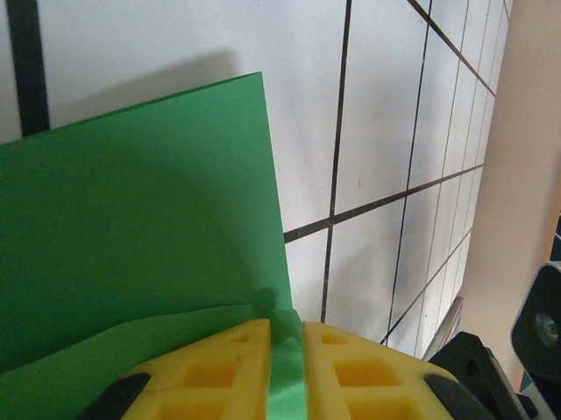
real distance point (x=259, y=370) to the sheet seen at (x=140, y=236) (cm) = 3.5
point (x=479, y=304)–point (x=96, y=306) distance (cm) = 69.8
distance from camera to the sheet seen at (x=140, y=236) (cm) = 6.8
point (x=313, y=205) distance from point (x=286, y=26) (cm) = 5.8
